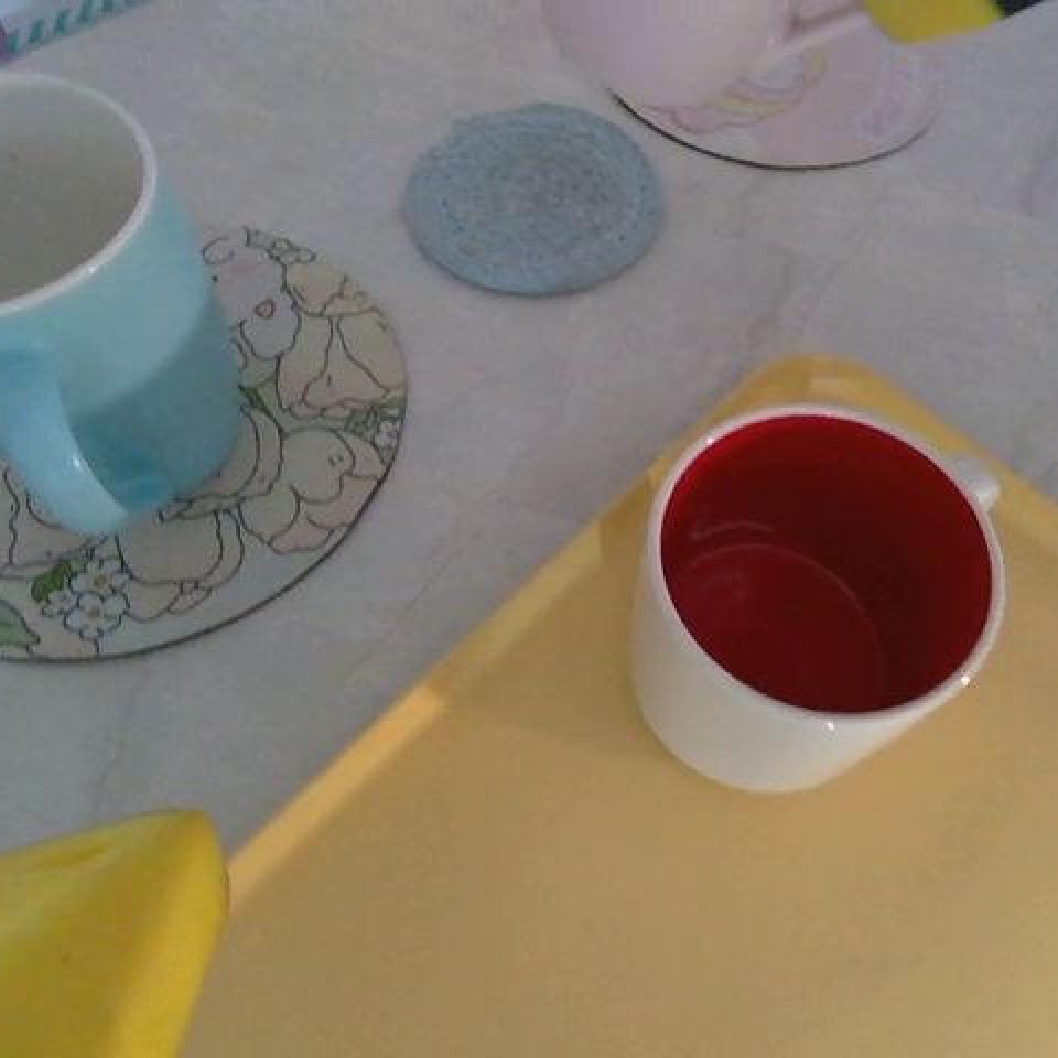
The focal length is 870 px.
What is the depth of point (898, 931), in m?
0.240
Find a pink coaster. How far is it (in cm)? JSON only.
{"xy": [849, 100], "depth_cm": 41.1}
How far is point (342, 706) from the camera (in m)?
0.257
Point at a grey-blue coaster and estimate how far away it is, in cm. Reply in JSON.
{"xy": [536, 199], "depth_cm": 35.7}
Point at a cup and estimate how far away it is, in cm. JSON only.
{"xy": [821, 605], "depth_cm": 27.5}
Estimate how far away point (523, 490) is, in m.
0.297
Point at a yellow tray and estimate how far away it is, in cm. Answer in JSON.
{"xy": [508, 880], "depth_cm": 23.7}
